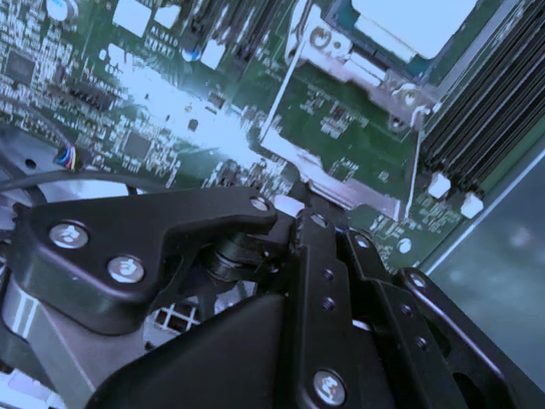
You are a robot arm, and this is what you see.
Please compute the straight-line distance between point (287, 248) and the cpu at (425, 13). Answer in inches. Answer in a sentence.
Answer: The distance separating point (287, 248) and the cpu at (425, 13) is roughly 4.3in.
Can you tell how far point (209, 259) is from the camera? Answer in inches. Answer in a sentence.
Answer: From the viewpoint of this photo, point (209, 259) is 4.6in away.
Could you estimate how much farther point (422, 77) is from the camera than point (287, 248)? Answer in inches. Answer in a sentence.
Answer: From the camera, point (422, 77) is more distant than point (287, 248) by 1.8in.
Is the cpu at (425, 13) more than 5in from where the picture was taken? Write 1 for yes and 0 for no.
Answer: 1
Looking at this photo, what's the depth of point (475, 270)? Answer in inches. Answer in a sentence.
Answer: Looking through the camera, point (475, 270) is about 7.5in away.
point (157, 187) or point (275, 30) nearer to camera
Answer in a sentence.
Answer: In the comparison between point (157, 187) and point (275, 30), the closer to the camera is point (275, 30).
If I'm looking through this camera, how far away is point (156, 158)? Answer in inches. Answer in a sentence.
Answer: The camera is separated from point (156, 158) by 7.8in.
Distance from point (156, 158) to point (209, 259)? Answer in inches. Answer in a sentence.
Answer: Point (209, 259) and point (156, 158) sit about 3.9in from each other.
